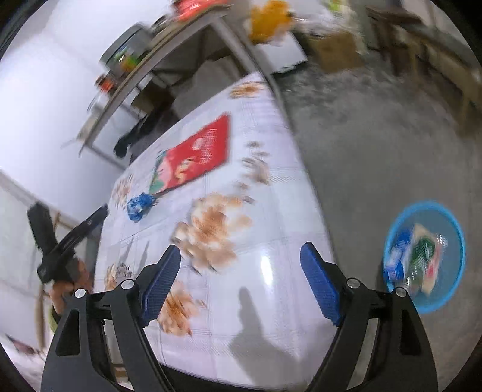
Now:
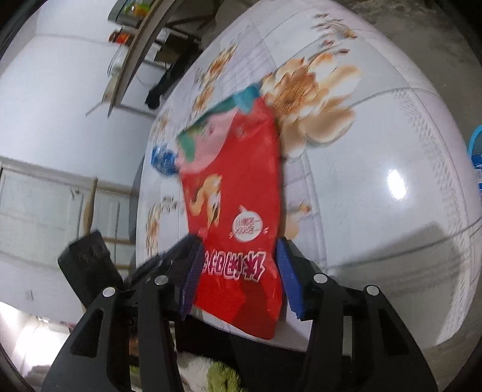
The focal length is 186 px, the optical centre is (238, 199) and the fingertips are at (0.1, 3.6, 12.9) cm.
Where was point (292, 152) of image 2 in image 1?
[201, 270]
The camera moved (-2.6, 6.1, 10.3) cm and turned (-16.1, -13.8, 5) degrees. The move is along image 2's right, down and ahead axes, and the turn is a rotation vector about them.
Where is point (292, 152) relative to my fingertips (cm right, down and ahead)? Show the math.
In image 1: (201, 270)
Lens distortion: too large to triangulate
Depth by eye ~ 13.2 cm
Right of the camera ~ 4.1 cm
Down from the camera ~ -3.5 cm
Offset = (right, down, depth) - fingertips = (4.1, -3.5, 13.2) - (0.1, 3.6, 12.9) = (4.0, -7.1, 0.3) cm
Between the fingers? no
